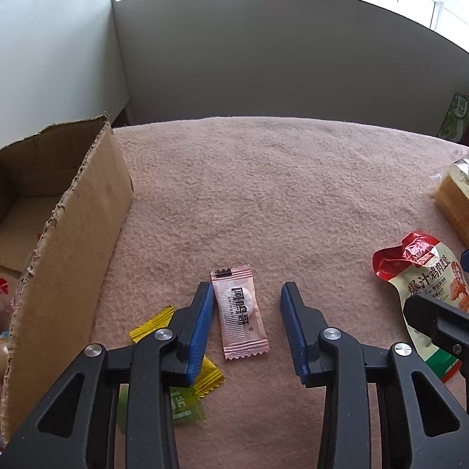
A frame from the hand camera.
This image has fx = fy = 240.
Input: Should a centred tool travel towards or away from the right side of the frame to grab the open cardboard box located at (69,217)?
Output: away from
Input: Reading the picture as a north-up map, is the green packet located at (185,404) further south than the small pink sachet located at (238,312)?
Output: yes
